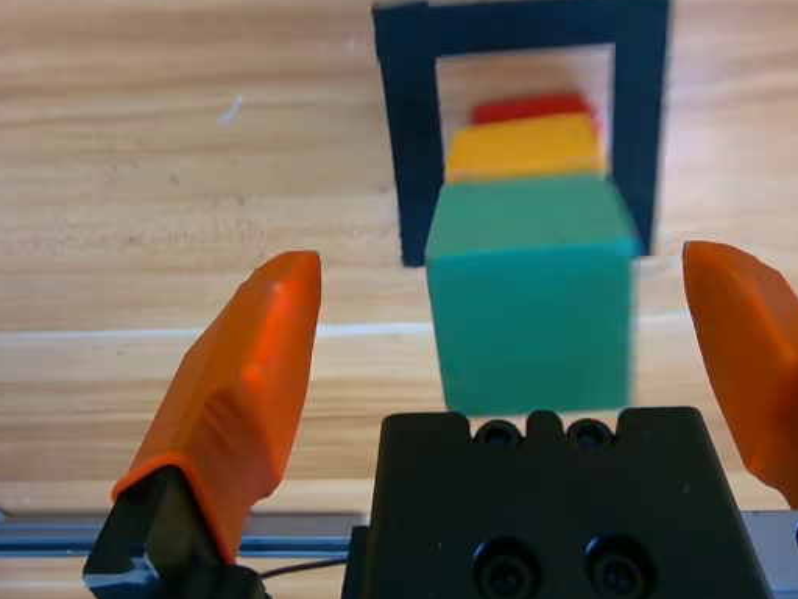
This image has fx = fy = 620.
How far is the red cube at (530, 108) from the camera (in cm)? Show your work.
True size ≈ 4.2 cm
Edges: (481, 105), (596, 112)
Size in pixels = √((596 - 481)² + (112 - 105)²) = 115 px
Distance = focal length × true size / size in pixels = 620 × 4.2 / 115 = 22.6 cm
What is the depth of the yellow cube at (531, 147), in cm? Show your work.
True size ≈ 4.4 cm
Edges: (449, 152), (598, 143)
Size in pixels = √((598 - 449)² + (152 - 143)²) = 149 px
Distance = focal length × true size / size in pixels = 620 × 4.4 / 149 = 18.3 cm
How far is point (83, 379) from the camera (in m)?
0.29
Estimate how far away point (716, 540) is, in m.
0.06
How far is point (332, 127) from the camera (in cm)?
23.2
